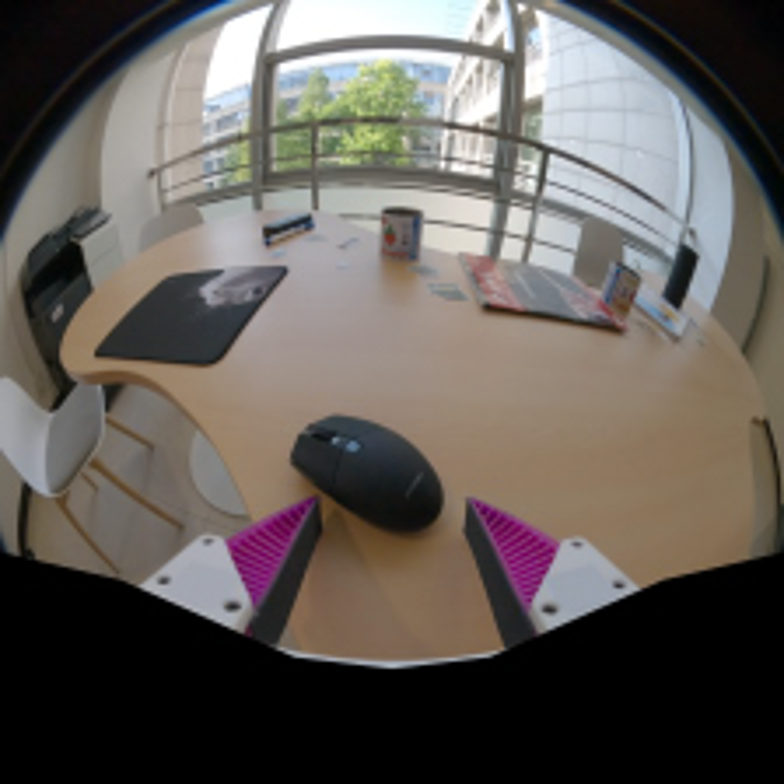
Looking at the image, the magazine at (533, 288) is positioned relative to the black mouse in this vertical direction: up.
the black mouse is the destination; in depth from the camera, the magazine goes closer
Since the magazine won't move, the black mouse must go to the right in the image to meet it.
